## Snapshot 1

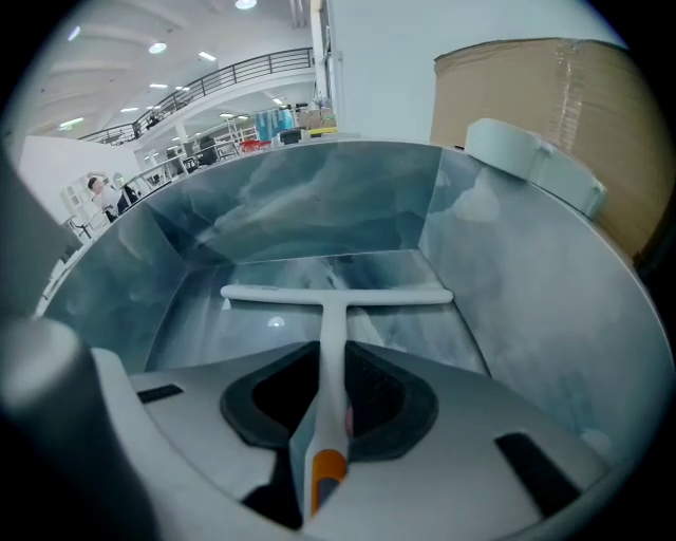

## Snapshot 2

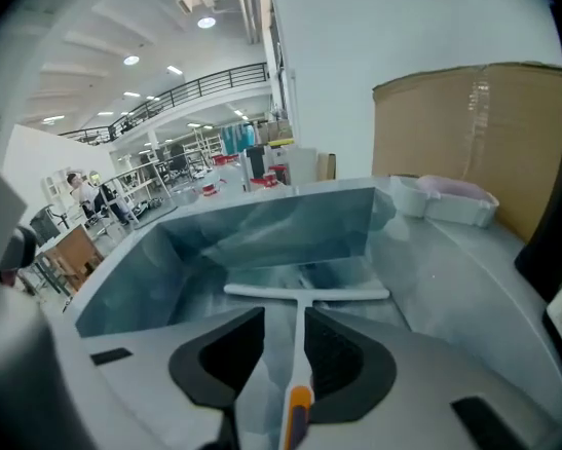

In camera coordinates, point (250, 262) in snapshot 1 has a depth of 19.4 cm.
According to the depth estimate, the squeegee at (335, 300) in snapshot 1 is 13.8 cm from the camera.
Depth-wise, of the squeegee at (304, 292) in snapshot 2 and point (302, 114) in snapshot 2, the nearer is the squeegee at (304, 292) in snapshot 2.
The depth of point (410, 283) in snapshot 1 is 16.9 cm.
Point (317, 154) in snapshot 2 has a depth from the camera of 92.2 cm.
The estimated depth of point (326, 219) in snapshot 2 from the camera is 22.6 cm.
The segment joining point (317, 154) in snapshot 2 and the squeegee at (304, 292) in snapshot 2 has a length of 91.9 cm.
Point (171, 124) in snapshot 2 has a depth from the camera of 501.1 cm.
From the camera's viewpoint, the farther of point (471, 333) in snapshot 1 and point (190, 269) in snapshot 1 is point (190, 269) in snapshot 1.
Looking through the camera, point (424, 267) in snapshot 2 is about 12.6 cm away.
